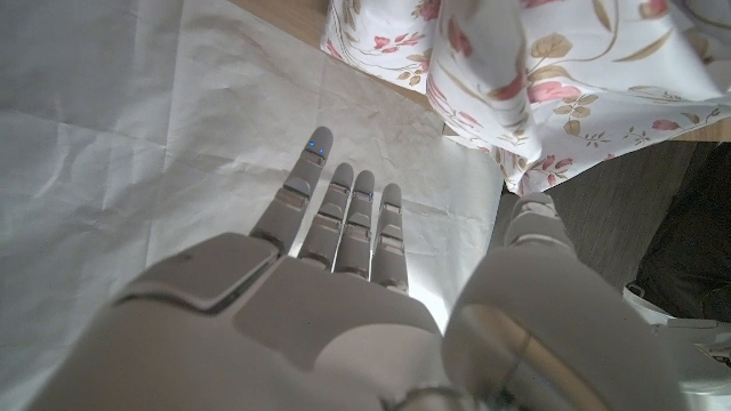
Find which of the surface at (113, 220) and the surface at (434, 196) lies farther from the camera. the surface at (434, 196)
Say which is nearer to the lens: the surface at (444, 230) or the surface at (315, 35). the surface at (315, 35)
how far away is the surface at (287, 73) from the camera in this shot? 48.8 centimeters
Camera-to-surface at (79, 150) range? 36.7 centimeters
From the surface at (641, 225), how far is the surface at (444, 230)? 129.3 centimeters
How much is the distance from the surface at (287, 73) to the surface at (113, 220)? 36.4 centimeters
